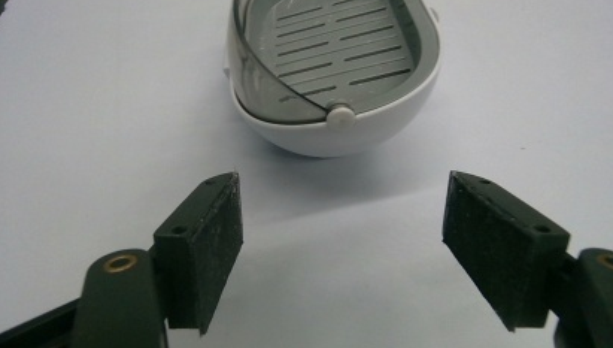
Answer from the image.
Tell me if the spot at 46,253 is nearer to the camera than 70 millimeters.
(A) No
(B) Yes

(A)

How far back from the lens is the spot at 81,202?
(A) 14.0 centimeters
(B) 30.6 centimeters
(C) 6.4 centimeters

(A)

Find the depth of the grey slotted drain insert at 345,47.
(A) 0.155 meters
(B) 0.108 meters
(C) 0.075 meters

(A)

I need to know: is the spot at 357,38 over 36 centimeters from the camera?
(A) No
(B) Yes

(A)

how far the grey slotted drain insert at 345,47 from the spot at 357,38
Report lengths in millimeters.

8 millimeters

